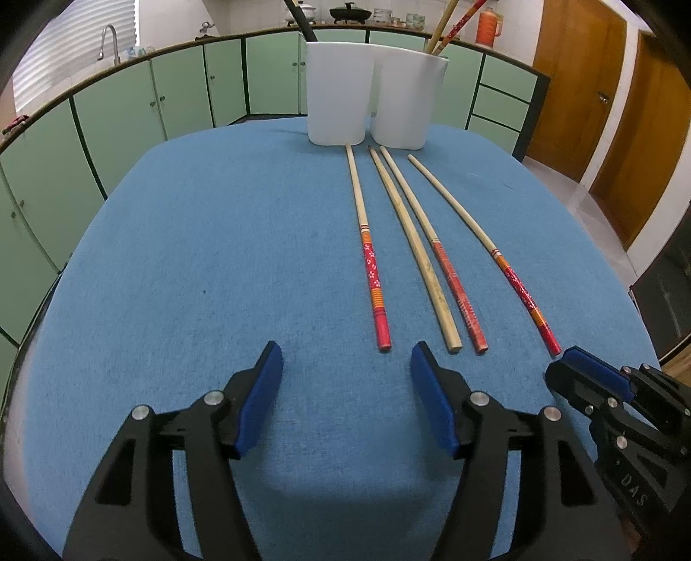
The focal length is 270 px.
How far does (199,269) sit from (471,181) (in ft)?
0.86

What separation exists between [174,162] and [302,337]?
28.3 cm

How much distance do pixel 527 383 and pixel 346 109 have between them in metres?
0.28

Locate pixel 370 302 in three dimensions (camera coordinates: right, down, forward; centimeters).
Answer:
(1.3, 1.1, 14.3)

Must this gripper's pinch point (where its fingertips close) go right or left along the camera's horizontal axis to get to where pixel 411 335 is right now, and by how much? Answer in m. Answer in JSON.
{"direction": "right", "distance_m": 0.033}

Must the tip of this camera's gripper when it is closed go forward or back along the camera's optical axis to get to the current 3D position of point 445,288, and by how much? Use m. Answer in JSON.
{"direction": "forward", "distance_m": 0.022}

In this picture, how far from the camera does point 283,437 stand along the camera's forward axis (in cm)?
9.7

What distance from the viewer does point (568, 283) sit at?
162 mm

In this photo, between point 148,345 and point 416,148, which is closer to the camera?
point 148,345

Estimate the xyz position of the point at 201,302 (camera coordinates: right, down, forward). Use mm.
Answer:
(-83, 11, 136)

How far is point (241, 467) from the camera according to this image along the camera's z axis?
0.09 m

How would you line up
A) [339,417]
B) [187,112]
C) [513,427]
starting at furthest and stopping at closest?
[187,112] → [339,417] → [513,427]

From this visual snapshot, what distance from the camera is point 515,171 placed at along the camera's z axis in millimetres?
285

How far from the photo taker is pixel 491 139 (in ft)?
4.58

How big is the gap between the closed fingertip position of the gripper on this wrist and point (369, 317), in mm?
22

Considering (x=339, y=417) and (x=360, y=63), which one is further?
(x=360, y=63)

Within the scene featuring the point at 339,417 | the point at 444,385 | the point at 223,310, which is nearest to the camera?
the point at 444,385

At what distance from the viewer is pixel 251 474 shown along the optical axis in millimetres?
85

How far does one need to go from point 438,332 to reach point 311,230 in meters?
0.10

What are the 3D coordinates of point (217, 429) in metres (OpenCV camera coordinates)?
(-0.038, 0.043, 0.062)

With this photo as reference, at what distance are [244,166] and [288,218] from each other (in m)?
0.10

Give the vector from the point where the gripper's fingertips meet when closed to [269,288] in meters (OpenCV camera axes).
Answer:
(-0.043, -0.032, 0.015)

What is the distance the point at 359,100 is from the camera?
0.743 ft

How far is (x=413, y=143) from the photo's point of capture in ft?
0.89

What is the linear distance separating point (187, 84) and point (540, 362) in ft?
6.02

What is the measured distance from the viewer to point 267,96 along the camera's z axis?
158.2 centimetres

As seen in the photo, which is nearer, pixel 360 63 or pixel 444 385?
pixel 444 385
